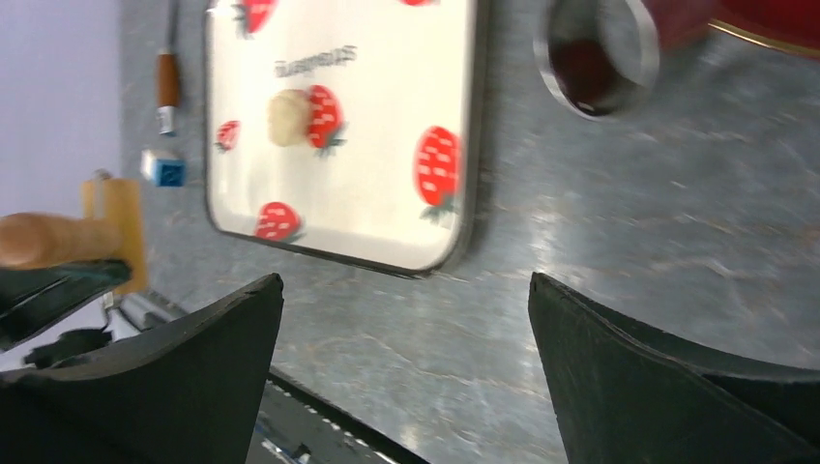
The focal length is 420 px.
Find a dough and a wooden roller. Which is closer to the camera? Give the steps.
Dough: pixel (288, 105), depth ≈ 34.2 cm
Wooden roller: pixel (46, 241), depth ≈ 21.5 cm
Depths: 21.5 < 34.2
Closer: wooden roller
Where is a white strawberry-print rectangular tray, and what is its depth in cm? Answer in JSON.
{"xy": [357, 197], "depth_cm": 32.9}
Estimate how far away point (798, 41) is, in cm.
14.4
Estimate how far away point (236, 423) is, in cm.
10.9
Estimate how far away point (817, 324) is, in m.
0.163
